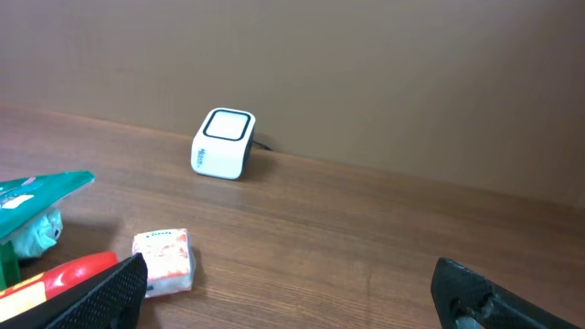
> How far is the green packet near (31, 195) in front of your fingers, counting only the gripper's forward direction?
about 175 mm
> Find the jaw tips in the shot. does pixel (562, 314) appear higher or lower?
lower
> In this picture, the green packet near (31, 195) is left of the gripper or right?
left
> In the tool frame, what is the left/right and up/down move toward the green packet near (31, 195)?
left 254 mm and down 76 mm
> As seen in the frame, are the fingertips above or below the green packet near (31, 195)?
below
